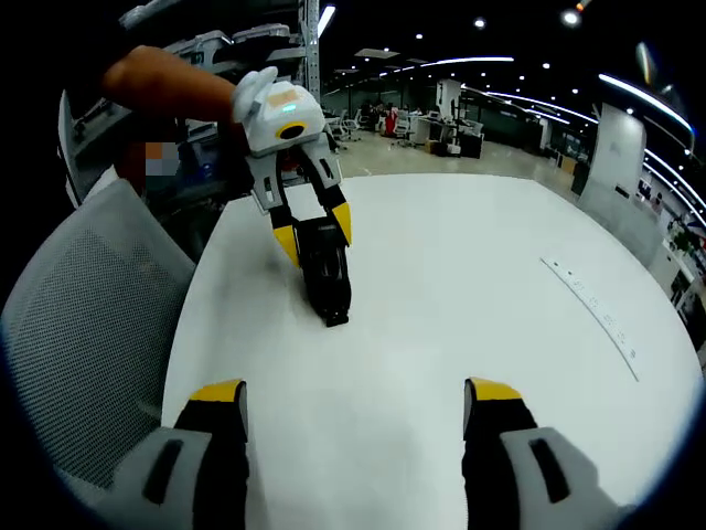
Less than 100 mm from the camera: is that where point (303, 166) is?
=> Nope
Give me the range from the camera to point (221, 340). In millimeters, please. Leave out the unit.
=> 219
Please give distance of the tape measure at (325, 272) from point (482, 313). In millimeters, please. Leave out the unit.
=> 185
